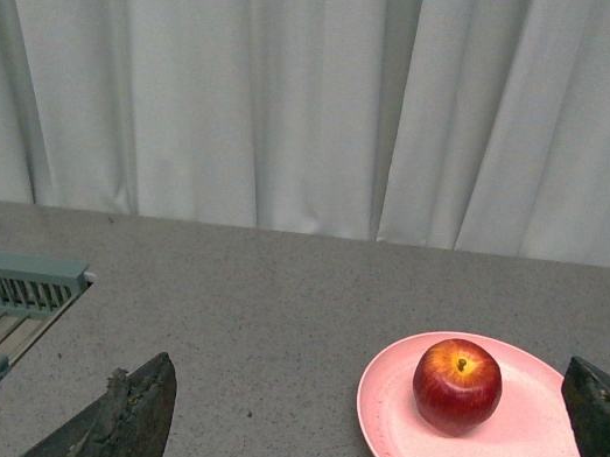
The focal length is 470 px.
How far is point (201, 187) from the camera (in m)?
0.75
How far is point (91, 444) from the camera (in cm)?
7.0
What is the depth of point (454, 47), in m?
0.59
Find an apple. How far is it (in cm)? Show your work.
Location: (456, 374)
Edges: (423, 417), (488, 353)
Size in pixels = sqrt((488 - 423)^2 + (417 - 353)^2) = 91 px
True size ≈ 8.2 cm
Depth = focal length * true size / size in pixels = 470 * 8.2 / 91 = 42.4 cm
